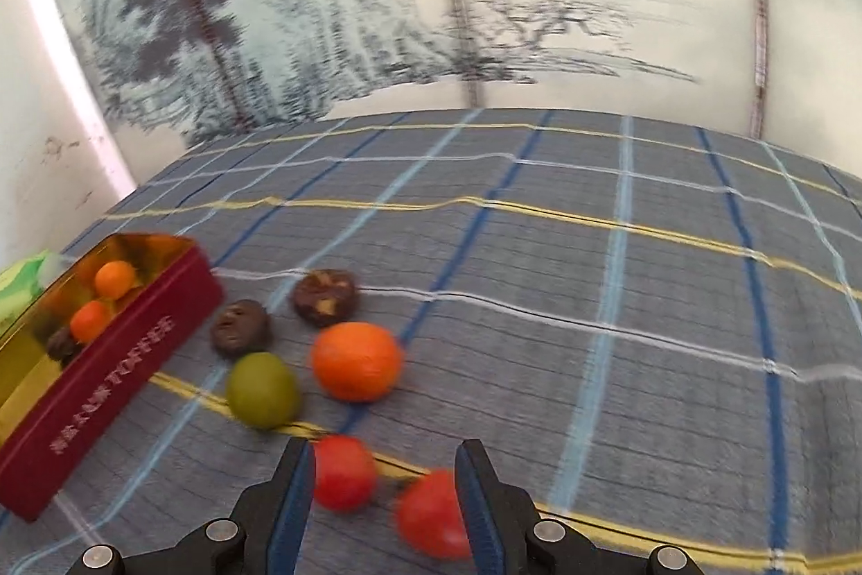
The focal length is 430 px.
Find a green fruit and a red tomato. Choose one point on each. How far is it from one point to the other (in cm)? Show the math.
Green fruit: pixel (262, 392), depth ≈ 19.4 cm
Red tomato: pixel (428, 514), depth ≈ 13.7 cm
Offset across the image ≈ 8.0 cm
Depth offset = 19.4 − 13.7 = 5.7 cm
Straight-line distance = √(offset across the image² + depth offset²) = √(8.0² + 5.7²) = 9.8 cm
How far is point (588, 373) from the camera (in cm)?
19.3
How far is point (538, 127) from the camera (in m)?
0.441
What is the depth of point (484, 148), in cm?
41.5
